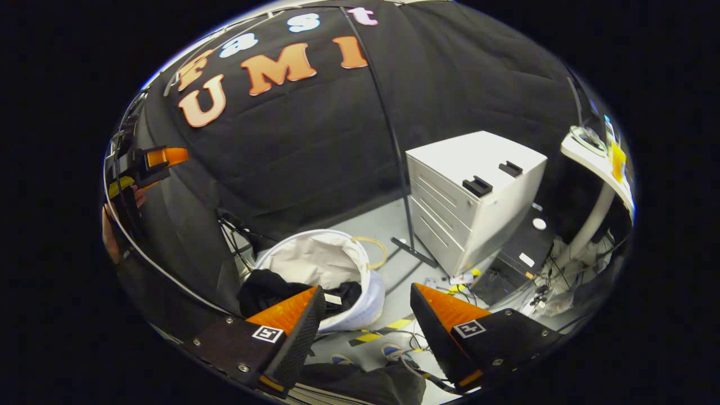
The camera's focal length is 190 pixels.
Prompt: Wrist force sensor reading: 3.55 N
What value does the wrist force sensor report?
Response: 3.55 N

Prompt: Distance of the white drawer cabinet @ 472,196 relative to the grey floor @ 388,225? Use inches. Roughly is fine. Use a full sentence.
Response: The estimated distance from the white drawer cabinet @ 472,196 to the grey floor @ 388,225 is 34 inches.

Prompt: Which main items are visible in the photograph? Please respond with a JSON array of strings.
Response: ["gripper fingers", "white basket", "dark fabric", "white drawer cabinet", "black curtain", "decorative letters", "cables", "yellow and black striped tape"]

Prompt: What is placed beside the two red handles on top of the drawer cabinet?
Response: The objects on top are black, not red.

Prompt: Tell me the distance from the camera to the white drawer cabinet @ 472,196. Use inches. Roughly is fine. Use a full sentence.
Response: From where the picture was taken, the white drawer cabinet @ 472,196 is about 17 inches away.

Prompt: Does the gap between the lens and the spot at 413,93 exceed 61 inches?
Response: no

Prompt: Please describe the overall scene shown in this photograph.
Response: The wide-angle view shows a gripper with two black and orange fingers above a white basket containing dark fabric. A white drawer cabinet stands on the floor to the right of the basket, in front of a black curtain. Large letters on the curtain spell "Fast UMI".

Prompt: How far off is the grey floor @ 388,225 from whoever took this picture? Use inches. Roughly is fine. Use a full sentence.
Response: Along the camera's viewing axis, the grey floor @ 388,225 is 50 inches out.

